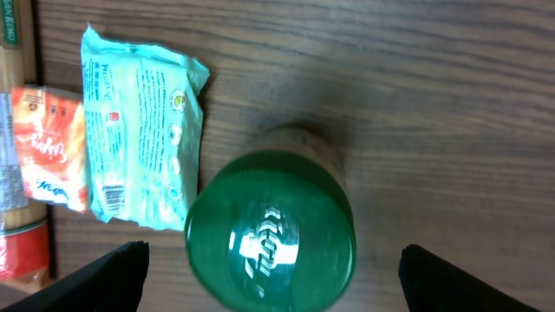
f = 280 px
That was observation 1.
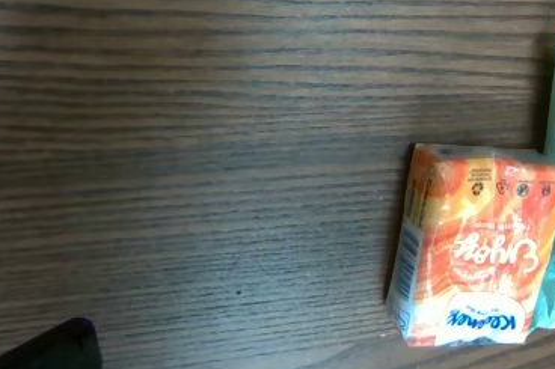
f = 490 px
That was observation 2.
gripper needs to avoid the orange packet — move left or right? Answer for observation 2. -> Left.
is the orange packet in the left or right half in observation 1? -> Left.
